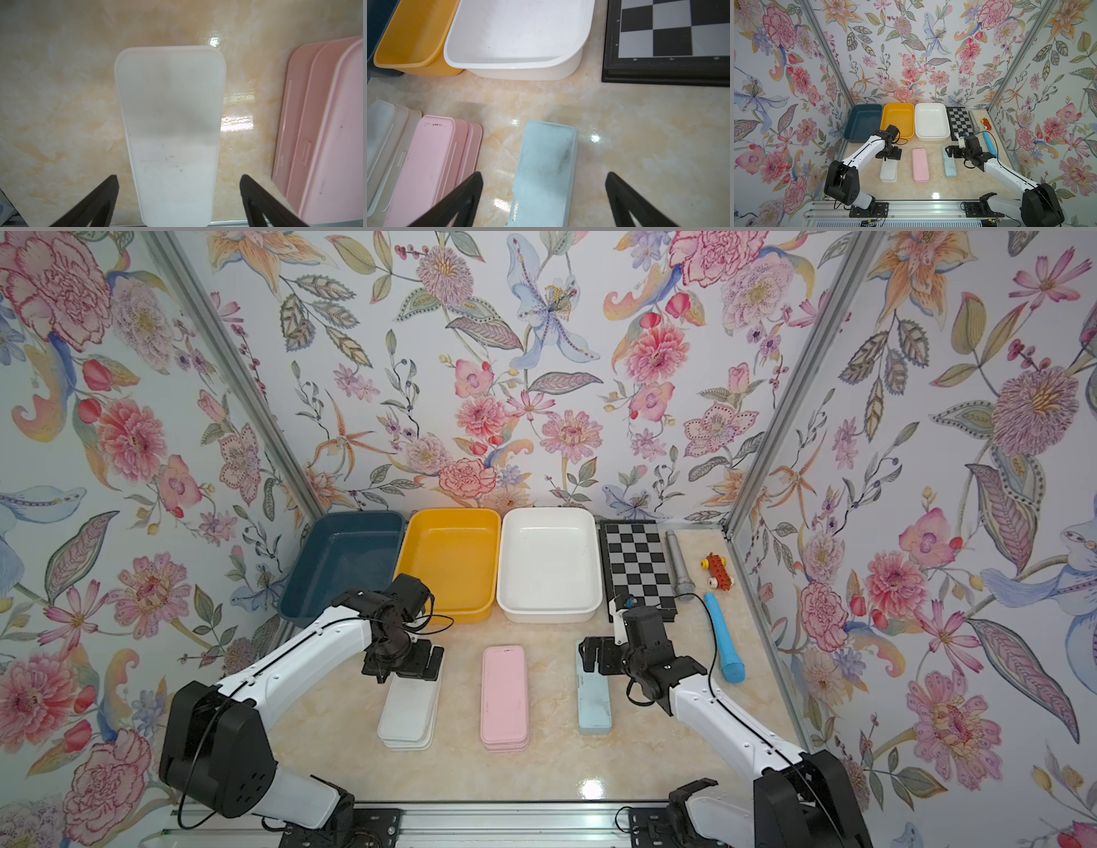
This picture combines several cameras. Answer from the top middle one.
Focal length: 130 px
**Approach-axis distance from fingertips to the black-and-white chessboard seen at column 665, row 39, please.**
0.108 m.

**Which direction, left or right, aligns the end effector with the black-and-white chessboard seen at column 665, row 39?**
Right, as far as I can tell.

